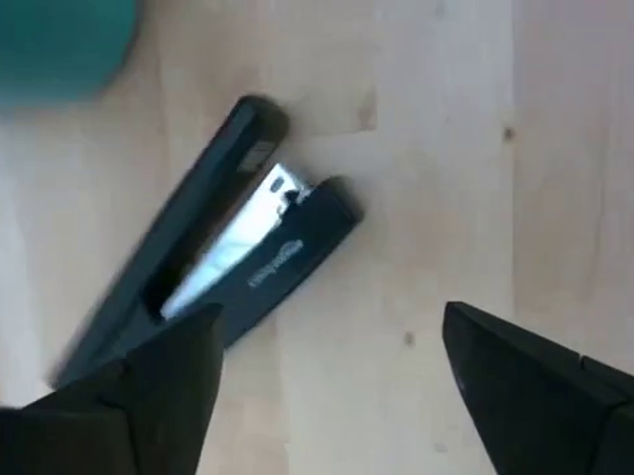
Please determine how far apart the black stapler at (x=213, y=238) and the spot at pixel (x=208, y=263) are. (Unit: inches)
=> Around 0.4in
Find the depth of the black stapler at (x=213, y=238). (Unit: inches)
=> Around 6.5in
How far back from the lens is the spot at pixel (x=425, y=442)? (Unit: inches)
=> Around 6.9in
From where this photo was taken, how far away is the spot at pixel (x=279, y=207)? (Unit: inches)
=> Around 6.0in
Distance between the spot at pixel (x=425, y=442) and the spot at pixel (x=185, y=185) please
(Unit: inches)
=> Around 5.6in
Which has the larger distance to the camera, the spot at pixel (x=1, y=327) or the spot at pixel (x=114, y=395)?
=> The spot at pixel (x=1, y=327)
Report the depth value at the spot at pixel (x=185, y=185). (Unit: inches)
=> Around 6.3in
